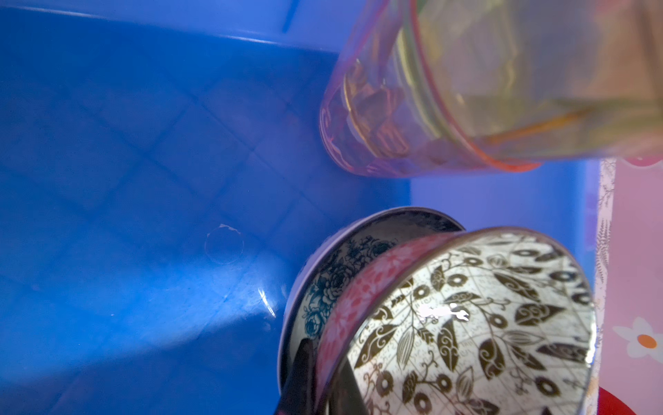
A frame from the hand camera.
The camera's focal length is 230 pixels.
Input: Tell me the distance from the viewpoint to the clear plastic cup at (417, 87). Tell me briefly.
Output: It's about 6 centimeters away.
